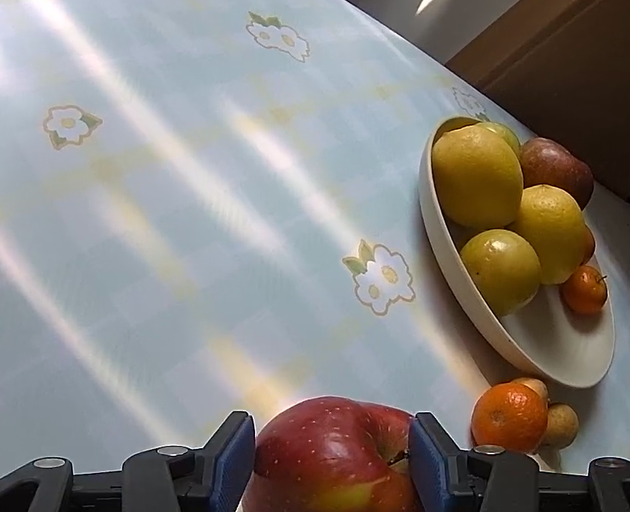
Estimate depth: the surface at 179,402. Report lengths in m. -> Maybe 0.179 m.
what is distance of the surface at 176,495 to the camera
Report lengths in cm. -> It's 8.9 cm away.
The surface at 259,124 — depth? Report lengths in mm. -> Approximately 271 mm.
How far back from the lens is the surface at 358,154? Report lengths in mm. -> 311 mm.
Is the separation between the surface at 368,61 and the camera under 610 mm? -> Yes.
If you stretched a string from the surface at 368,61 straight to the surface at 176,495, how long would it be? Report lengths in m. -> Roughly 0.342 m in a straight line.
